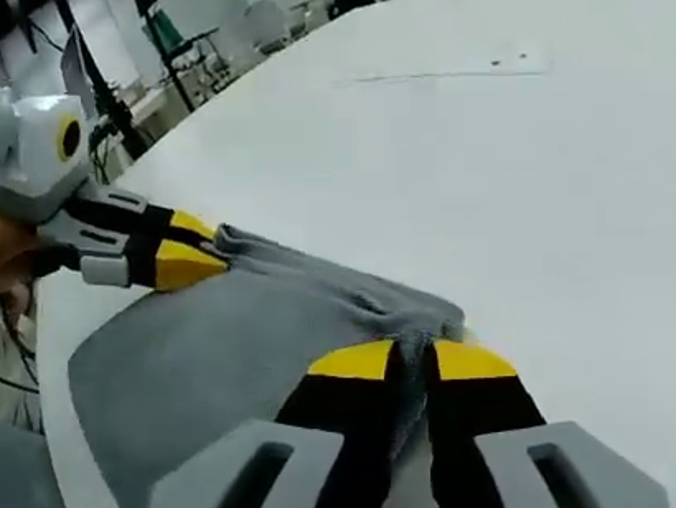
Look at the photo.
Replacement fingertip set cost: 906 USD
**How far is the surface at (x=586, y=399) from me, looking through this camera? (Unit: m) Answer in JSON.**
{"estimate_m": 0.103}

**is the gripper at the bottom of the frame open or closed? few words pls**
Mostly closed, small gap

**I want to know how far the towel located at (x=211, y=355) is from the camera. (Unit: m) Answer in JSON.**
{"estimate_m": 0.173}

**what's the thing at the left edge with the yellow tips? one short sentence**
It's another robot gripper, grey and black with yellow fingertips.

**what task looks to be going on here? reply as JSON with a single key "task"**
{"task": "handling or folding a piece of grey cloth on a white table with two grippers"}

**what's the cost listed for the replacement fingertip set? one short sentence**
The replacement fingertip set costs 906 USD.

